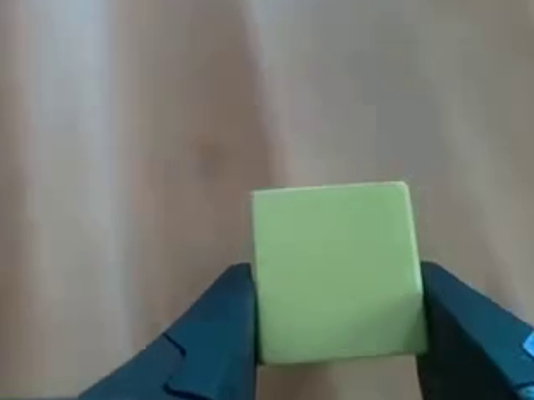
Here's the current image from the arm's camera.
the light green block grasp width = 1.1 inches
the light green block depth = 3.7 inches
